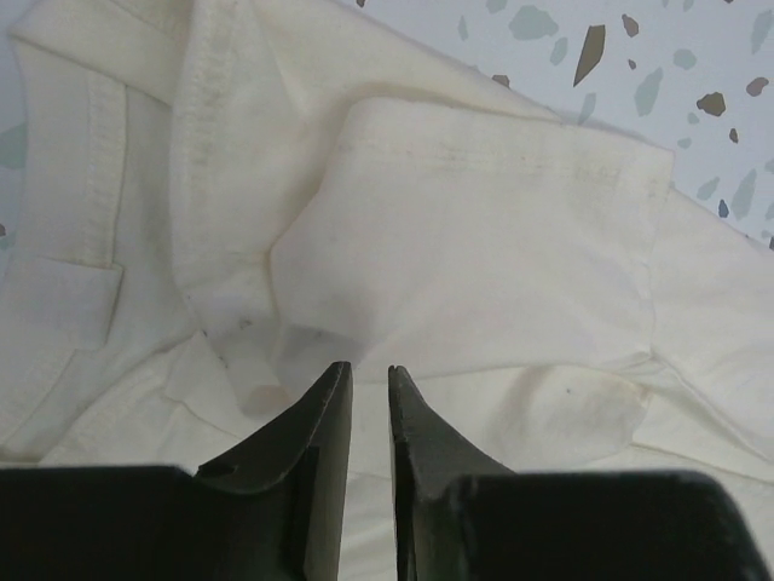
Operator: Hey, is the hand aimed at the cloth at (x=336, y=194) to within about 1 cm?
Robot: No.
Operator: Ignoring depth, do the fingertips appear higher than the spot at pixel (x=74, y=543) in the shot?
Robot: Yes.
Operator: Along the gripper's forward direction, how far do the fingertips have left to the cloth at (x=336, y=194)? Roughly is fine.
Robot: About 6 cm.
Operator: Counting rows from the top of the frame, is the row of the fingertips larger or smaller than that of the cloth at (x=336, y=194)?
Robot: Larger.
